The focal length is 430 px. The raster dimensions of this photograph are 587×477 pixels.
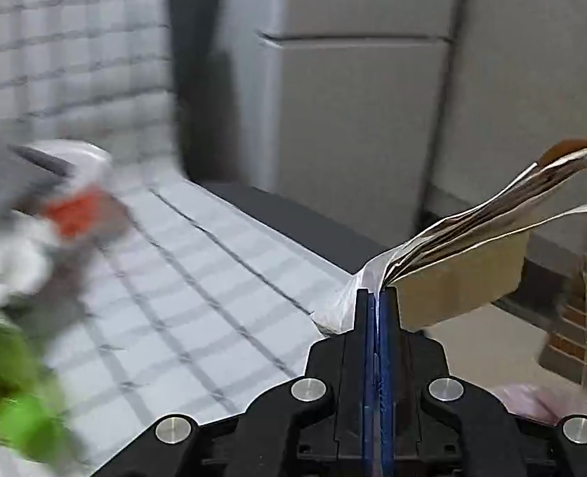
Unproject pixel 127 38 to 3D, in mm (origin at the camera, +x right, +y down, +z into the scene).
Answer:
(-196, -214, 426)

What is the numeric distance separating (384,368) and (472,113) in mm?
996

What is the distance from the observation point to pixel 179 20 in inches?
18.05

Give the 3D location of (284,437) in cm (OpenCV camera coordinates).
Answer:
(-0.3, 3.4, 6.9)

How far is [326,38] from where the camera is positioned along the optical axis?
0.587m

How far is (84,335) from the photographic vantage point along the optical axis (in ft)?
0.915

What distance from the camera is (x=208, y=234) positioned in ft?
1.320

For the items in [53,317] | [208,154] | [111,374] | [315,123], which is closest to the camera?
[111,374]

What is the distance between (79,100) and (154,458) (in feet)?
1.467

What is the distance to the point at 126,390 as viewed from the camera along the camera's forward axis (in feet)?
0.791

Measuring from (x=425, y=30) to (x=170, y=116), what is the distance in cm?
53.9

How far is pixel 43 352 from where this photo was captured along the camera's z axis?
0.259 metres

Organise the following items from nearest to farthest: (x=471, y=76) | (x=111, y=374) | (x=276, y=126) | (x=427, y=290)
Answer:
(x=427, y=290)
(x=111, y=374)
(x=276, y=126)
(x=471, y=76)

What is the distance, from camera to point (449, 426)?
2.80 inches

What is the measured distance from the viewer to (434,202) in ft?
3.638

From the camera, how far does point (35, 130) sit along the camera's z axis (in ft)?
1.294

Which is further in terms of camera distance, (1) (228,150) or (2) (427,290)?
(1) (228,150)

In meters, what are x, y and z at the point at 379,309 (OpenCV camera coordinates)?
(0.021, 0.018, 0.108)

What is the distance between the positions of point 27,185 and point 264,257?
0.665ft

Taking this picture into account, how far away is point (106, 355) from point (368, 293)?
0.716ft

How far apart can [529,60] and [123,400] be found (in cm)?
95.8

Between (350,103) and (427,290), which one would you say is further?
(350,103)

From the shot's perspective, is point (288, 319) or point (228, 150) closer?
point (288, 319)
